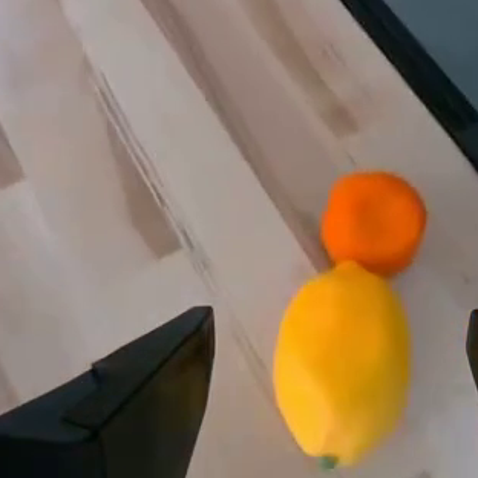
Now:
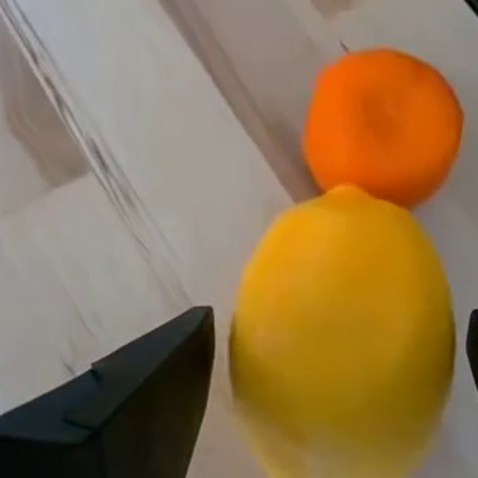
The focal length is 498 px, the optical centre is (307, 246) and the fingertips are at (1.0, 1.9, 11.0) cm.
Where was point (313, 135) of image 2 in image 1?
[328, 228]
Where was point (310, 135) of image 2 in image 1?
[326, 228]
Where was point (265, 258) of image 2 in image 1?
[300, 309]
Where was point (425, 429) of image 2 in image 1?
[394, 419]
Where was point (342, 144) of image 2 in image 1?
[346, 235]
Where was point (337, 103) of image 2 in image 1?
[344, 209]
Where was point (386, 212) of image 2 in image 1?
[372, 281]
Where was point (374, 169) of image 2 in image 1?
[366, 251]
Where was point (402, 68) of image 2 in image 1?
[386, 184]
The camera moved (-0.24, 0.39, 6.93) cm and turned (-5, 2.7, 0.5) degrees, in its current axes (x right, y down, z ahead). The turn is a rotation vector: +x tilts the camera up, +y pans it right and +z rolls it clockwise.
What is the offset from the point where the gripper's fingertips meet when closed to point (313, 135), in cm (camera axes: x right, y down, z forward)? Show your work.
Same point in image 1: (328, 228)
Lens distortion: small
Corrected for the turn = (328, 228) rotated by (5, -2.7, -0.5) degrees = (304, 184)
Disparity in y = 184 − 135 = 49 px
Pixels from centre = 184 − 246 = -62 px
Depth = (focal length × move down − pixels from centre × move ahead) / disparity = (498 × 0.39 − (-62) × 6.93) / 49 = (194.22 − (-429.66)) / 49 = 623.88 / 49 = 12.7 cm
Right of the camera = (x − centre x) × depth / focal length = (313 − 307) × 12.7 / 498 = 0.2 cm
Down from the camera = (y − centre y) × depth / focal length = (135 − 246) × 12.7 / 498 = -2.8 cm
Offset = (right, down, depth) − fingertips = (0.2, -2.8, 12.7) − (1.0, 1.9, 11.0) = (-0.8, -4.7, 1.7) cm
Between the fingers? no
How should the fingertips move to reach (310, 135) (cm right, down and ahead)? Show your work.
Same point in image 1: (326, 228)
Lens distortion: small
Corrected for the turn = (326, 228) rotated by (5, -2.7, -0.5) degrees = (302, 184)
Disparity in y = 184 − 135 = 49 px
Pixels from centre = 184 − 246 = -62 px
Depth = (focal length × move down − pixels from centre × move ahead) / disparity = (498 × 0.39 − (-62) × 6.93) / 49 = (194.22 − (-429.66)) / 49 = 623.88 / 49 = 12.7 cm
Right of the camera = (x − centre x) × depth / focal length = (310 − 307) × 12.7 / 498 = 0.1 cm
Down from the camera = (y − centre y) × depth / focal length = (135 − 246) × 12.7 / 498 = -2.8 cm
Offset = (right, down, depth) − fingertips = (0.1, -2.8, 12.7) − (1.0, 1.9, 11.0) = (-0.9, -4.7, 1.7) cm
Between the fingers? no
